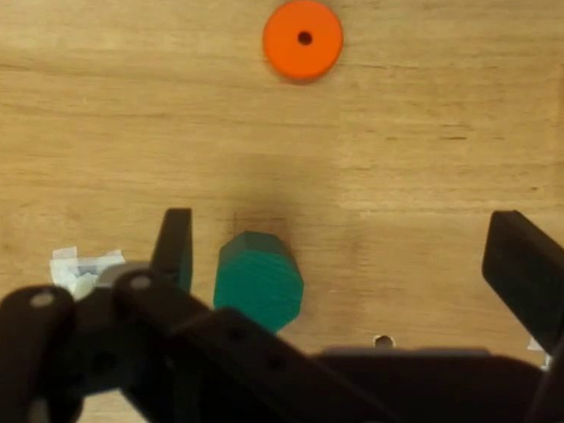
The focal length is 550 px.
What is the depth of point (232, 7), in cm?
26.6
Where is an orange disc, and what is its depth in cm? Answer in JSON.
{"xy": [304, 30], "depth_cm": 25.8}
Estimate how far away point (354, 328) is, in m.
0.284
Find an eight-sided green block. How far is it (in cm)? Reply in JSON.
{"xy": [258, 273], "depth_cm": 23.0}
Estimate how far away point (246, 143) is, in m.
0.274
